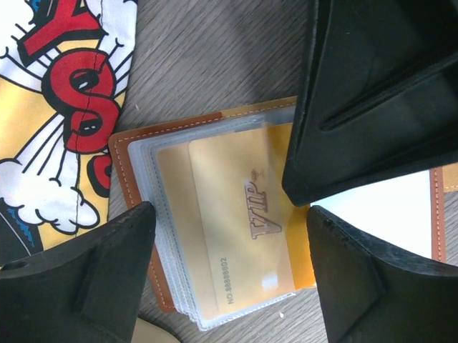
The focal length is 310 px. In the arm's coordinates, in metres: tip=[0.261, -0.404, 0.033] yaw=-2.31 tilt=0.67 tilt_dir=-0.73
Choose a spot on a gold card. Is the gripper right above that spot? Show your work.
Gold card: at (245, 221)
Spot straight below the gripper: (230, 210)
Error right in the picture ≈ 0.007 m
Error up in the picture ≈ -0.002 m
Picture right, in the arm's axes = (cos(yaw), sin(yaw)) = (cos(-2.31), sin(-2.31)) = (-0.674, -0.739)
Picture up, in the arm's axes = (-sin(yaw), cos(yaw)) = (0.739, -0.674)
Move = error right * picture right + error up * picture up = 0.007 * (-0.674, -0.739) + (-0.002) * (0.739, -0.674) = (-0.006, -0.004) m
New position = tip + move = (0.261, -0.404) + (-0.006, -0.004) = (0.255, -0.408) m
Distance to move = sqrt((-0.006)^2 + (-0.004)^2) = 0.007 m
Lined up (within 0.02 m)? 0.007 < 0.02, so yes
